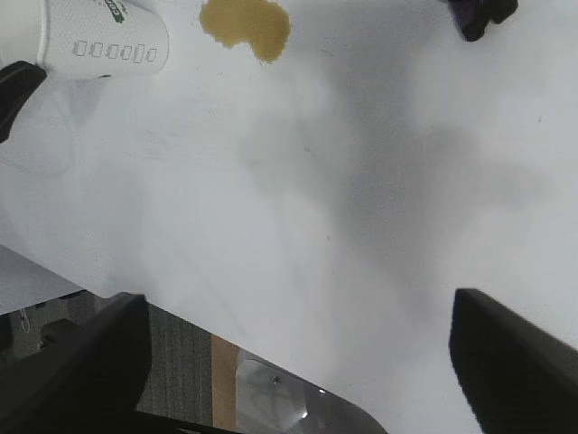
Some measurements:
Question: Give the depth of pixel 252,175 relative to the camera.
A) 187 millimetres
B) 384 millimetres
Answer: B)

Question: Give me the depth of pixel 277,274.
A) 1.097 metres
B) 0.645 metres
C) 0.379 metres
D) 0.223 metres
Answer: C)

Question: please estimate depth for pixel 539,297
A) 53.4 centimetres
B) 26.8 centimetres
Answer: B)

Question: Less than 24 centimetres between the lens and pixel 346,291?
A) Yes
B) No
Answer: B)

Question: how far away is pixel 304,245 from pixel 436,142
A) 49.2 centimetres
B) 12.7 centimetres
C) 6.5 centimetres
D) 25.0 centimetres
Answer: B)

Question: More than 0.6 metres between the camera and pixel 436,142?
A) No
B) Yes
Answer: A)

